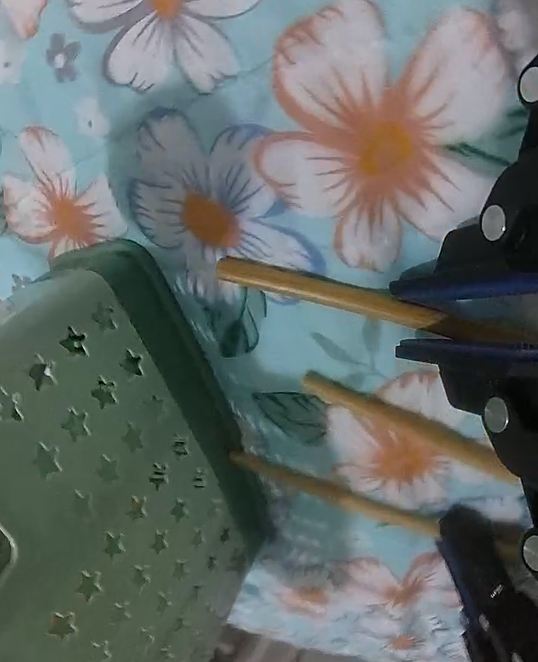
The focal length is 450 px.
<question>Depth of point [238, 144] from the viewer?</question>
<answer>roughly 0.115 m</answer>
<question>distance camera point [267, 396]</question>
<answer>roughly 0.163 m</answer>
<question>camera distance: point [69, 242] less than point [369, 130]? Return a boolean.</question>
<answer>false</answer>
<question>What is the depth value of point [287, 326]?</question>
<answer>roughly 0.143 m</answer>
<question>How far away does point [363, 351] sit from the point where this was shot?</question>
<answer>roughly 0.135 m</answer>
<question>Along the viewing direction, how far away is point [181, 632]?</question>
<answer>roughly 0.151 m</answer>
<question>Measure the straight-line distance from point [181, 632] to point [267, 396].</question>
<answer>roughly 0.105 m</answer>
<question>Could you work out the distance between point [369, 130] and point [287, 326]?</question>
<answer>roughly 0.067 m</answer>
